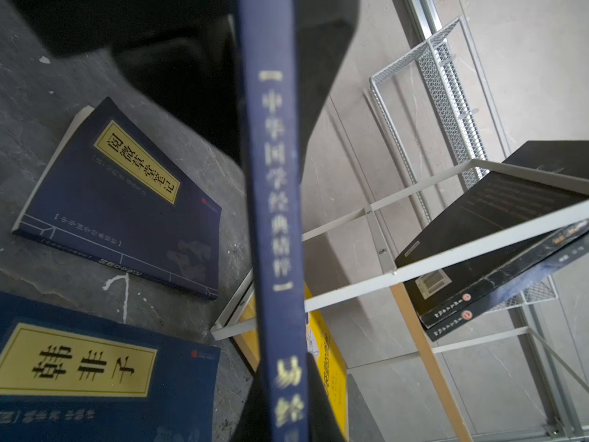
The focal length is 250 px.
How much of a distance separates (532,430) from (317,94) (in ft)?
3.11

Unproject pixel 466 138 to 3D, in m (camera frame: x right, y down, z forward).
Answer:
(0.318, -0.142, 0.465)

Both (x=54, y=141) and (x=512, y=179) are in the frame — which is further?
(x=512, y=179)

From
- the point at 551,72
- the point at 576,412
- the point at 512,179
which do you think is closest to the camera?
the point at 512,179

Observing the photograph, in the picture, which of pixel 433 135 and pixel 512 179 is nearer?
pixel 512 179

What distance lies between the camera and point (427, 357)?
0.769 feet

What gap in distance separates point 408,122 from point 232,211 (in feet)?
1.26

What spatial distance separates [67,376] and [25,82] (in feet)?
0.74

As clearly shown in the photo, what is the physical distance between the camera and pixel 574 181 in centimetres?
20.7

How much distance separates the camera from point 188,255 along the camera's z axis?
280 mm

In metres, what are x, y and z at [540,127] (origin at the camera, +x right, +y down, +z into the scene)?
(0.446, -0.159, 0.461)

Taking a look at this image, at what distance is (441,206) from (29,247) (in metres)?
0.61

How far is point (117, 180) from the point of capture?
0.23 meters

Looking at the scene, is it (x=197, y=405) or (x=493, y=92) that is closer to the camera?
(x=197, y=405)

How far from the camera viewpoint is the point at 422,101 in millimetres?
488

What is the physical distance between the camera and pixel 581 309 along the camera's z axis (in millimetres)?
527

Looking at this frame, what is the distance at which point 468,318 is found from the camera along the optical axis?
22.4cm

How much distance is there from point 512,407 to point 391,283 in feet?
2.33

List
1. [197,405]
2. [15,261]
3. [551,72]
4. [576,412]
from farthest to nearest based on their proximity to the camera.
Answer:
[576,412] > [551,72] > [197,405] > [15,261]

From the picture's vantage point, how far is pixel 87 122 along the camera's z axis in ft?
0.68

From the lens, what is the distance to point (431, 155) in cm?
50.9

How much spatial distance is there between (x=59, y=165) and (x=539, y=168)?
0.44 m

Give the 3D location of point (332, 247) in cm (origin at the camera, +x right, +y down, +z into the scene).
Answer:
(8.8, 6.1, 59.5)
